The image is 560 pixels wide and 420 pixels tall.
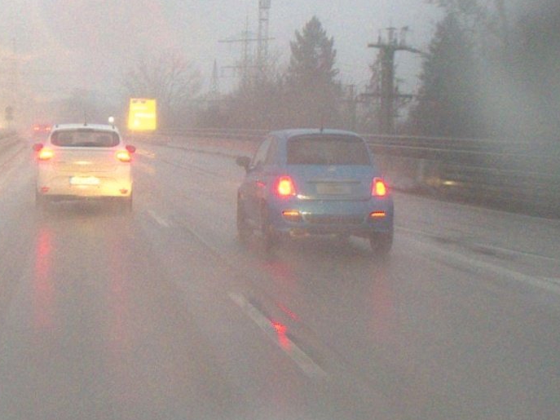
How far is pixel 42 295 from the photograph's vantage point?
2164cm

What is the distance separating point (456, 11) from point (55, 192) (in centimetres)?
863

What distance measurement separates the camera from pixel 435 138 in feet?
51.6

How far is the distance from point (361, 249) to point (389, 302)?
0.68 m

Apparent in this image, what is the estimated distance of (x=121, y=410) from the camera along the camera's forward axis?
23.0 ft

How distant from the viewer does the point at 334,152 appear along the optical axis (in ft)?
51.3

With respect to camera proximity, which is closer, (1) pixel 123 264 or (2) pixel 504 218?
(2) pixel 504 218

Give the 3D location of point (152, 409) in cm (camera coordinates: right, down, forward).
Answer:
(-68, 102, 710)

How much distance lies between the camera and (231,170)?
51.0 ft

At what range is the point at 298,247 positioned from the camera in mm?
15545

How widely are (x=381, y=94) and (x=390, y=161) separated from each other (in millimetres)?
766

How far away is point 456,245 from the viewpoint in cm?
1569

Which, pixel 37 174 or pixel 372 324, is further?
pixel 37 174

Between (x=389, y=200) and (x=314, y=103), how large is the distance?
1.38 m

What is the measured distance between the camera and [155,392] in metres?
7.69

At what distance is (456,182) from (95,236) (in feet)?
25.9

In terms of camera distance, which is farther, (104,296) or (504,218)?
(104,296)

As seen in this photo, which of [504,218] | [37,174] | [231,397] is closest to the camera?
[231,397]

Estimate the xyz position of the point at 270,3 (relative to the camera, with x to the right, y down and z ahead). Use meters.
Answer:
(-0.11, -2.32, 15.54)

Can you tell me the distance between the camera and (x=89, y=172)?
71.6 ft

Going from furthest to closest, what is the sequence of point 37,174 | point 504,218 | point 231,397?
point 37,174, point 504,218, point 231,397

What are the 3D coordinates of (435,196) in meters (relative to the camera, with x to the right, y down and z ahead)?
(1.80, -0.15, 15.75)

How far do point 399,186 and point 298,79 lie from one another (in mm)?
1686
